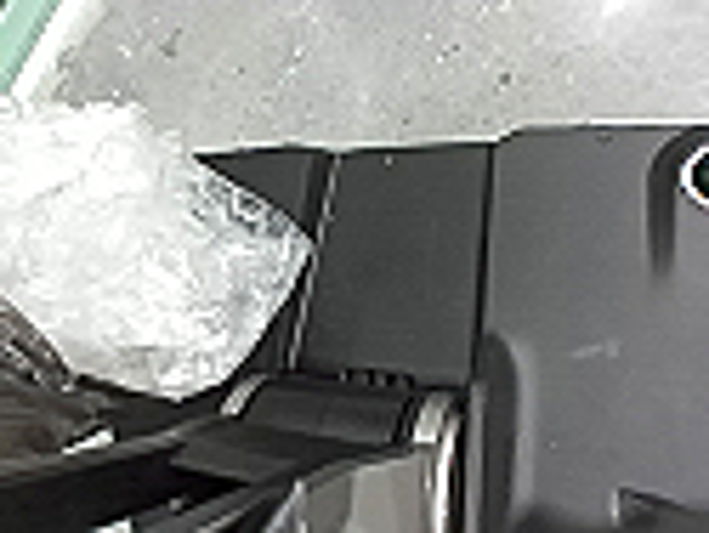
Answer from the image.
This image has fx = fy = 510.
how far away is point (x=405, y=48) from the camera in this shot
Tell me briefly.
Point (x=405, y=48) lies at roughly 77.3 centimetres from the camera.
Who's farther from the camera here, point (x=275, y=93) or point (x=93, y=65)? Tell me briefly.
In this photo, of point (x=275, y=93) and point (x=93, y=65), the more distant one is point (x=93, y=65).
Estimate the camera's range to point (x=518, y=405). Tell me briefly.
Point (x=518, y=405) is at a depth of 37.0 centimetres.
Compute the norm of the vector from point (x=93, y=65) to point (x=275, y=93). Tell me briefly.
Between point (x=93, y=65) and point (x=275, y=93), the distance is 46.5 centimetres.
